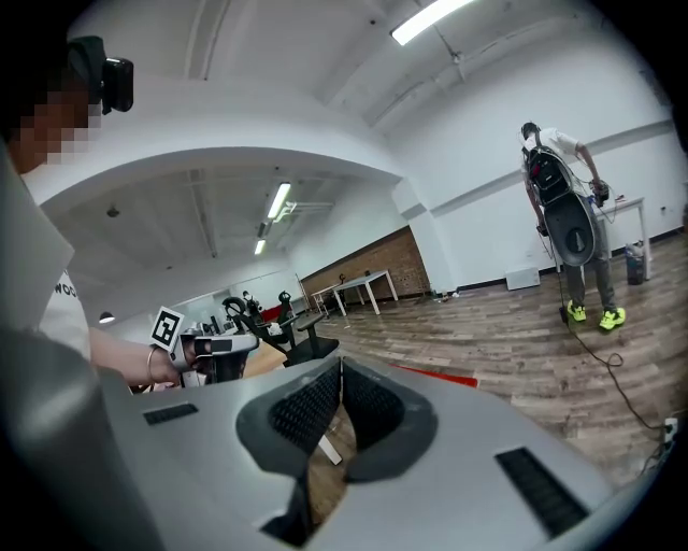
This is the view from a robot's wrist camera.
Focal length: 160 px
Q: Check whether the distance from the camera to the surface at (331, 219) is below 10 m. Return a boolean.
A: True
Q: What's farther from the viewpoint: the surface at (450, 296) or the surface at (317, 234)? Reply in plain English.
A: Between the surface at (450, 296) and the surface at (317, 234), the more distant from the lens is the surface at (317, 234).
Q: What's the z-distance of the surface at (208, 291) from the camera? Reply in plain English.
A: The estimated depth of the surface at (208, 291) from the camera is 4.91 m.
